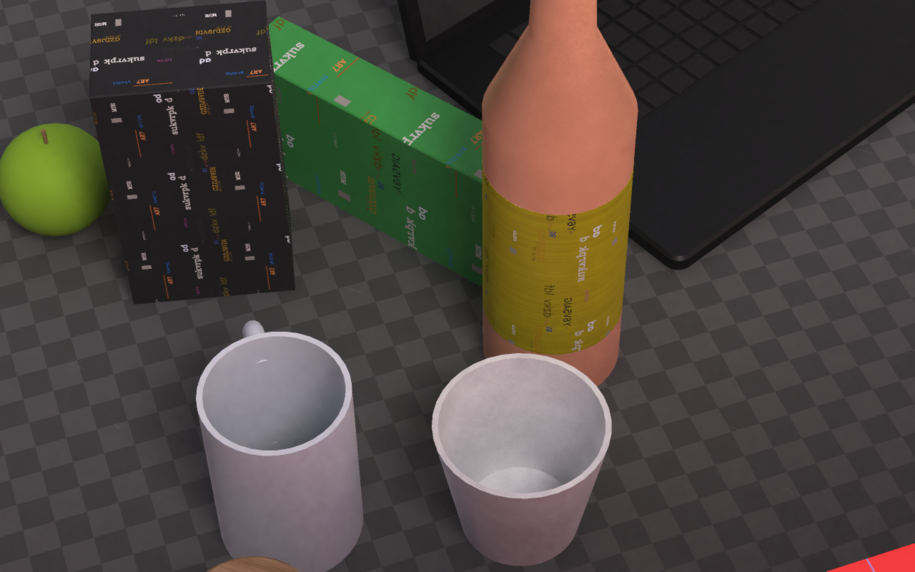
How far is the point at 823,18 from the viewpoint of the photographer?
1.253m

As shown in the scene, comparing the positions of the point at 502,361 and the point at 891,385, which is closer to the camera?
the point at 502,361

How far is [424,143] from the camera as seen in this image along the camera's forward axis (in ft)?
3.542

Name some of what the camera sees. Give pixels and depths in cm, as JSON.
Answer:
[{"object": "box", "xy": [380, 148], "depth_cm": 109.9}, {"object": "cup", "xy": [521, 450], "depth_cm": 103.3}]

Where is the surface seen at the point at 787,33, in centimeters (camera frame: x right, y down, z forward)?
(20.9, -16.0, 124.5)

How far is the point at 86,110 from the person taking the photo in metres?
1.225

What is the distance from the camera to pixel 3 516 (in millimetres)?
1030

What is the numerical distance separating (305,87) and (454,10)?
0.164m

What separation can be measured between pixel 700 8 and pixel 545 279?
13.15 inches

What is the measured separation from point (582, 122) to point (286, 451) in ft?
0.683

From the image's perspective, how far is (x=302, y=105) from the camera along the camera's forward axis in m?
1.121

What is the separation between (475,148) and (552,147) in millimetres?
152

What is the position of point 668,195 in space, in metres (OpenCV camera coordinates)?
(0.124, -0.053, 1.156)

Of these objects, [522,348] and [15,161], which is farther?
[15,161]

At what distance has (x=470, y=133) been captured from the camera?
3.557 ft

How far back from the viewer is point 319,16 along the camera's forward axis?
1279 millimetres

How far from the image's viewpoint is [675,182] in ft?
3.813

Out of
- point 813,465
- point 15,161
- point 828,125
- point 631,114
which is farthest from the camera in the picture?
point 828,125
